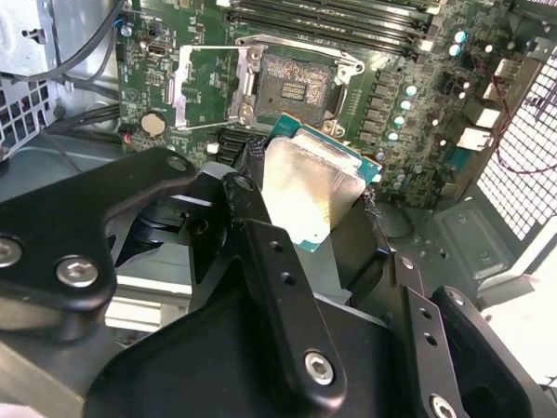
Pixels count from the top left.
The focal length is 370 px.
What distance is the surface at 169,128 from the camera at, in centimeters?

32.5 cm

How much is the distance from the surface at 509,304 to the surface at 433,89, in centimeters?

17.3 cm

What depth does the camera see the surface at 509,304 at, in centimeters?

23.2 cm

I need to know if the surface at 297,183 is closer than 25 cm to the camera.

yes

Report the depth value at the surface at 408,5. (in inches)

10.3 in

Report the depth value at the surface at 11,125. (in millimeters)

275 mm

